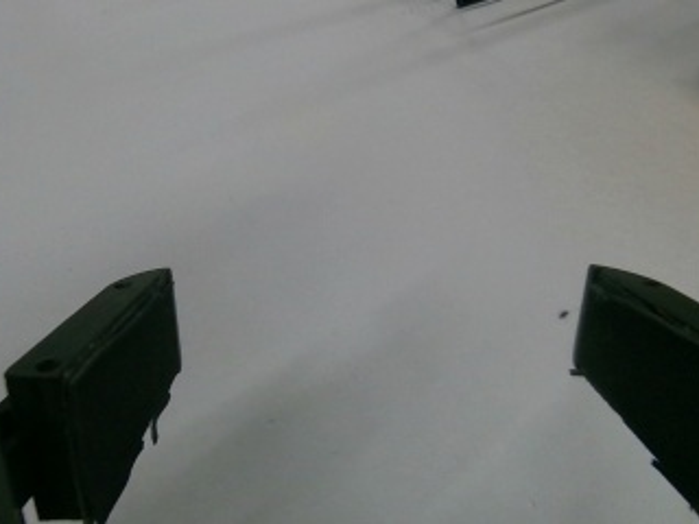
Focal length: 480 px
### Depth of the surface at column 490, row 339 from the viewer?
approx. 6.2 in

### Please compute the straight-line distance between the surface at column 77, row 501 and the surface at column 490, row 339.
approx. 5.0 in

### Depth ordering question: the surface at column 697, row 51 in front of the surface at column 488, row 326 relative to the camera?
nope

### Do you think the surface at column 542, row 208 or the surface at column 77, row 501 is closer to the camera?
the surface at column 77, row 501

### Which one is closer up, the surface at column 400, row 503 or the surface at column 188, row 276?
the surface at column 400, row 503

